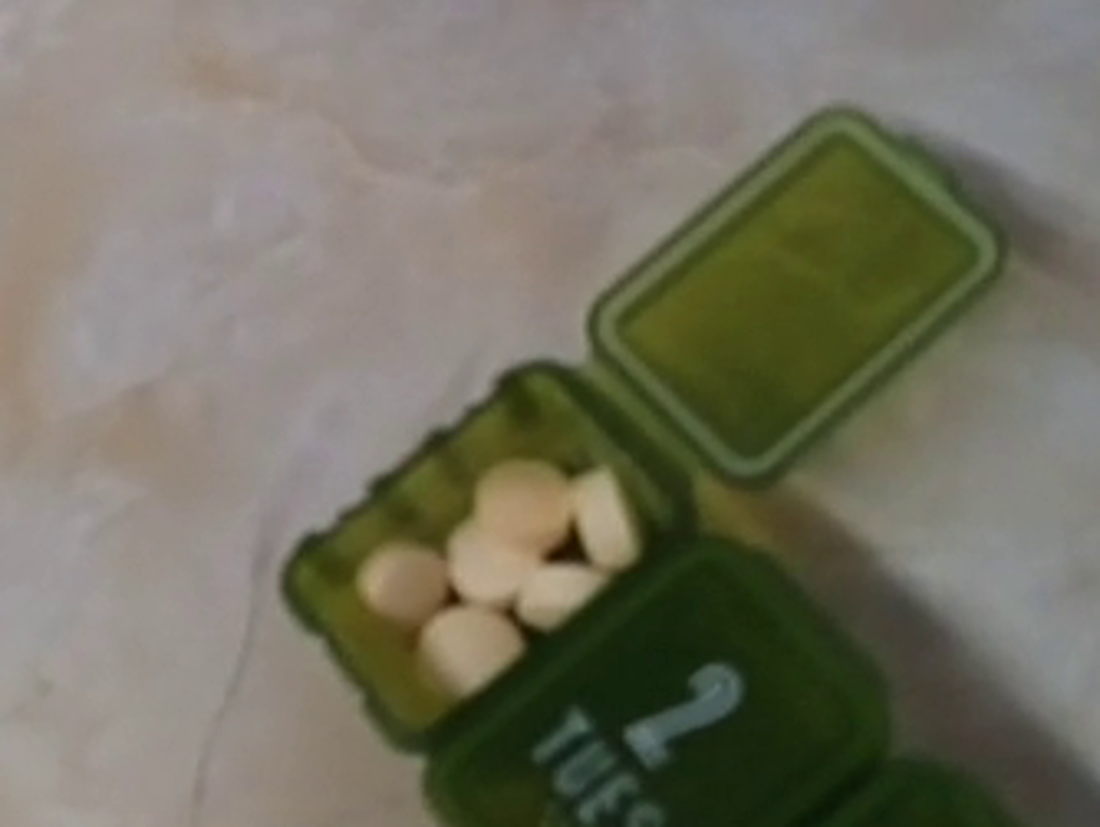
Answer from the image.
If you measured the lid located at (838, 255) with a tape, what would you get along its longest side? 1.7 in
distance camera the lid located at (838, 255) 6.9 in
